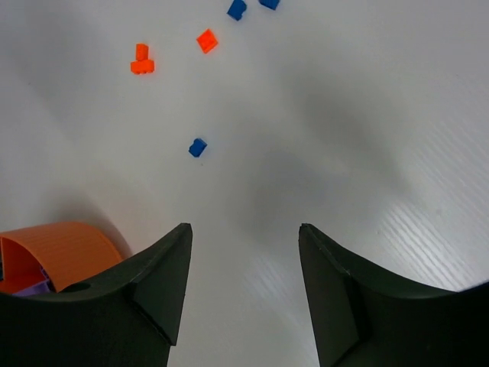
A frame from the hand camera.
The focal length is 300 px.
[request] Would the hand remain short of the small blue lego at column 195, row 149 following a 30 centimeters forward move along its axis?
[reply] no
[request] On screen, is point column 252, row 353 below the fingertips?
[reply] Yes.
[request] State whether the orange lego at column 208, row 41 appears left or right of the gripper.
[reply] It's left for the orange lego at column 208, row 41.
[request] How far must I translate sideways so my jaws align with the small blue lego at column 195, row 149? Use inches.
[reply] Maybe 1.9 inches to the left.
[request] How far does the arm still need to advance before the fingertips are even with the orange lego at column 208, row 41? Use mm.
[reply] Something like 204 millimeters.
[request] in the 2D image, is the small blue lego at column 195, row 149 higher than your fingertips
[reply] Yes.
